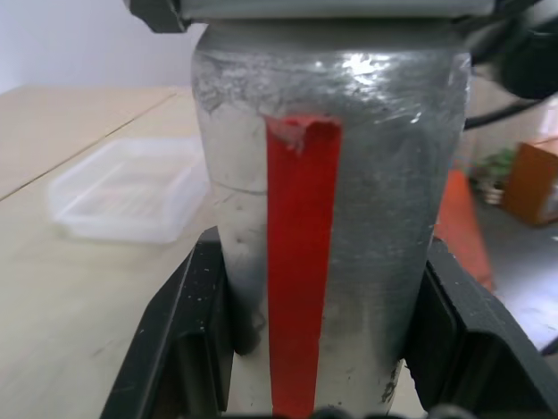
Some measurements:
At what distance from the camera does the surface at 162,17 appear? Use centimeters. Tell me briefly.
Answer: I'd estimate 5.9 cm.
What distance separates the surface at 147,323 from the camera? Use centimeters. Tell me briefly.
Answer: I'd say 6.1 cm.
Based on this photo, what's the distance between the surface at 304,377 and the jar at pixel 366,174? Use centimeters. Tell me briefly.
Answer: Close to 4.5 cm.
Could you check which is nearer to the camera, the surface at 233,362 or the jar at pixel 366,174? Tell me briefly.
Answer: The jar at pixel 366,174 is closer.
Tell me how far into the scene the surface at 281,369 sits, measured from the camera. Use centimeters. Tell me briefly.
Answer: Around 7.2 cm.
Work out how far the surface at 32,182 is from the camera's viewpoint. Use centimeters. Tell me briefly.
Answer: 32.9 cm, roughly.
